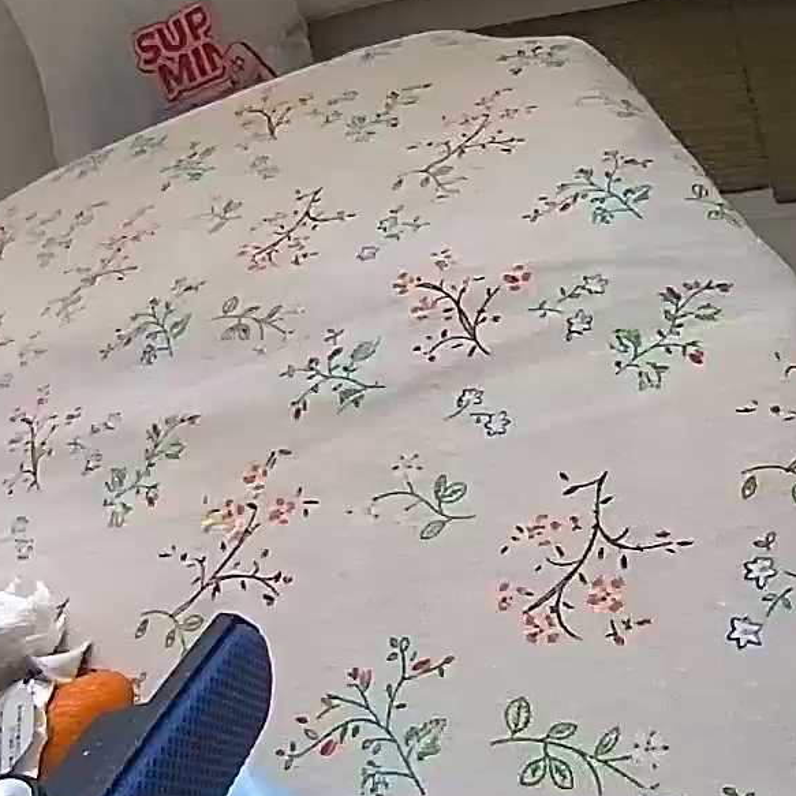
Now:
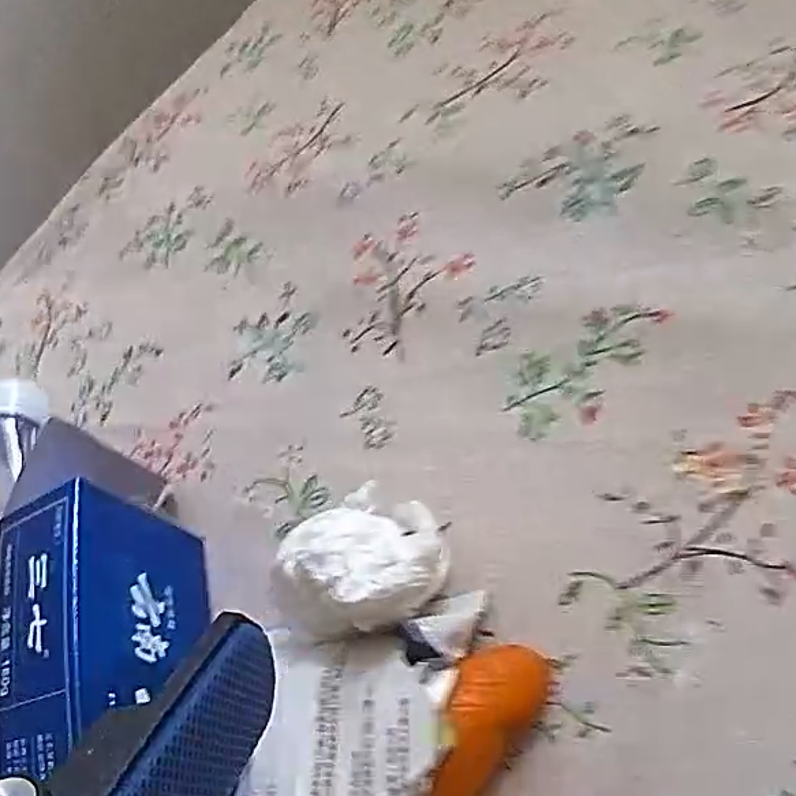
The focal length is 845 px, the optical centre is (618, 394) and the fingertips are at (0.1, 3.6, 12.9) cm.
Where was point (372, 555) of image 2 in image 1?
[0, 611]
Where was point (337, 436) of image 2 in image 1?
[1, 556]
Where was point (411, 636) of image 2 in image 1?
[27, 667]
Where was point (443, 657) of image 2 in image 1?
[51, 682]
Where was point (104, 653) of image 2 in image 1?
out of view
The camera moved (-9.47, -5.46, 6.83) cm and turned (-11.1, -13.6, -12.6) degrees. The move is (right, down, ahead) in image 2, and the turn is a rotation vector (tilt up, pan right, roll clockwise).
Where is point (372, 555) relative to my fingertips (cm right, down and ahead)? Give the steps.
Same point in image 1: (0, 611)
Lens distortion: too large to triangulate
Estimated depth ≈ 19.9 cm
Right of the camera ≈ -6.0 cm
Down from the camera ≈ 4.0 cm
Offset = (right, down, depth) - fingertips = (-6.0, 4.0, 19.9) - (0.1, 3.6, 12.9) = (-6.1, 0.4, 7.0) cm
Between the fingers? no
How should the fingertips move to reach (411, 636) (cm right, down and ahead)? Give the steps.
Same point in image 1: (27, 667)
Lens distortion: too large to triangulate
Estimated depth ≈ 19.5 cm
Right of the camera ≈ -5.0 cm
Down from the camera ≈ 5.9 cm
Offset = (right, down, depth) - fingertips = (-5.0, 5.9, 19.5) - (0.1, 3.6, 12.9) = (-5.1, 2.3, 6.6) cm
Between the fingers? no
